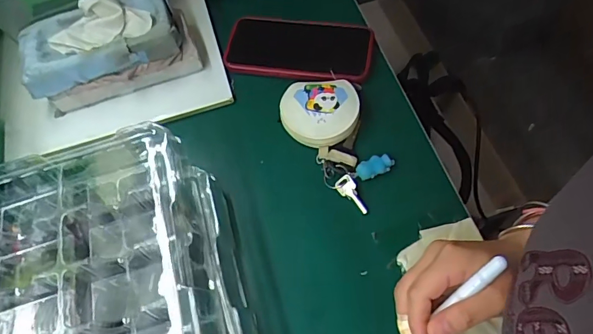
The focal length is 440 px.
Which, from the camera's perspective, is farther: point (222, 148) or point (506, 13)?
point (506, 13)

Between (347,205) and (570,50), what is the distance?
3.746 ft

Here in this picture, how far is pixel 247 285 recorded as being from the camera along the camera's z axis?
39.2 cm

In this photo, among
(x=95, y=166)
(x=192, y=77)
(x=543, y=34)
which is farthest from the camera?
(x=543, y=34)

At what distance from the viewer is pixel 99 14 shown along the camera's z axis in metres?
0.46

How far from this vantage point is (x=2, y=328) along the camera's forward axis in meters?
0.32

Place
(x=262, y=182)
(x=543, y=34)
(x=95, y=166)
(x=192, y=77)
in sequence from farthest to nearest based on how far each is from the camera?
(x=543, y=34), (x=192, y=77), (x=262, y=182), (x=95, y=166)

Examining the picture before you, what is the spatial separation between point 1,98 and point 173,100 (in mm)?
194

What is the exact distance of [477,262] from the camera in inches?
12.35

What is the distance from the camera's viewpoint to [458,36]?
129.3 centimetres

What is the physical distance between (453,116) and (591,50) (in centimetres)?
71.0

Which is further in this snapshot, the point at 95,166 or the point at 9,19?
the point at 9,19

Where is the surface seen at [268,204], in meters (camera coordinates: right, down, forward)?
(-0.028, 0.037, 0.433)

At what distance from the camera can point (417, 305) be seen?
316 mm

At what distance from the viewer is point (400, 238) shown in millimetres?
400

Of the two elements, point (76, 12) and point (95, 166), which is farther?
point (76, 12)

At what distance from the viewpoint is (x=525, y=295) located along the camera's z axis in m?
0.29

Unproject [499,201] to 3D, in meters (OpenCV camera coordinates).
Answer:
(0.309, 0.053, 0.664)

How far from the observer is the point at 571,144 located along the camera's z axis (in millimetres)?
1244

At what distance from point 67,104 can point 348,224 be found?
331 millimetres

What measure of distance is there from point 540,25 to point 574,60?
0.14 m

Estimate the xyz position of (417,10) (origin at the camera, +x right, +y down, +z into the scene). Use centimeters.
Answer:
(36.2, -46.7, 130.7)

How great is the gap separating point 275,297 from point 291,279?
0.02 metres
